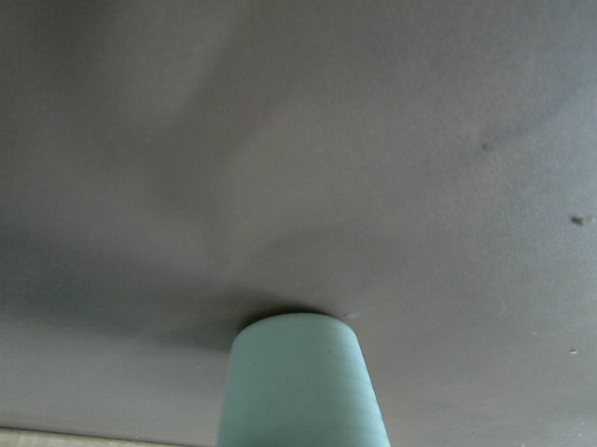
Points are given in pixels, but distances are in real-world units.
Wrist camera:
distance the point at (x=308, y=35) to the point at (x=451, y=104): 4.0 centimetres.
distance the point at (x=432, y=171) to the point at (x=118, y=381): 20.0 centimetres.
distance the point at (x=57, y=255) to the point at (x=145, y=250): 2.9 centimetres.
the point at (x=145, y=250) distance to camera: 14.4 centimetres.
camera distance difference the point at (x=432, y=171) vs the point at (x=308, y=35): 3.4 centimetres.
viewer distance to the point at (x=449, y=333): 21.3 centimetres.
